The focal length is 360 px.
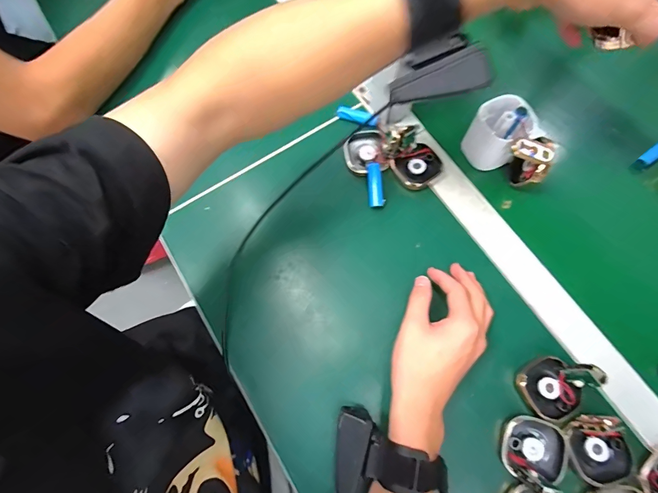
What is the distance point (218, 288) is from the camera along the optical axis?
15.28 inches

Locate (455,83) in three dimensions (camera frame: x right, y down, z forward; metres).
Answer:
(0.089, -0.115, 0.256)

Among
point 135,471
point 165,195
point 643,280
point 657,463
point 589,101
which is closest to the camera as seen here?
point 165,195

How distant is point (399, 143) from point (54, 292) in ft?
1.148

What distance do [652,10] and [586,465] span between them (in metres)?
0.368

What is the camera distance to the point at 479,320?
333mm

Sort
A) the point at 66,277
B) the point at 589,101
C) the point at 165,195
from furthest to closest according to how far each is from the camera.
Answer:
the point at 589,101 > the point at 165,195 > the point at 66,277

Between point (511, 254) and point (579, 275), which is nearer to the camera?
point (511, 254)

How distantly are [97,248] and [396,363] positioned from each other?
0.804ft

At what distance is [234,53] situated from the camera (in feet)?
0.773

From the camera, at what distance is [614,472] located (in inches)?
12.89

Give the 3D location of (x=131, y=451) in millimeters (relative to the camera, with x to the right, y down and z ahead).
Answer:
(-139, 144, 255)

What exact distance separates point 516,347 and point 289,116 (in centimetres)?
35.0

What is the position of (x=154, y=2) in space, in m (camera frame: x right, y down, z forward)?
(-0.235, -0.328, 0.488)

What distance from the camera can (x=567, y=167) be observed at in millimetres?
848

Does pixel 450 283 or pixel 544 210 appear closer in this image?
pixel 450 283

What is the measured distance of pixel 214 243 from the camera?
0.437 metres

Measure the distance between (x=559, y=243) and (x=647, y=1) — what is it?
2.361 feet

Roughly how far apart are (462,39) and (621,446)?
1.243ft

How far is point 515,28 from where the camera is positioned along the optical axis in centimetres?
56.5

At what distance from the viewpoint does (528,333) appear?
397 millimetres

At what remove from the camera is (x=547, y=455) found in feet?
1.107
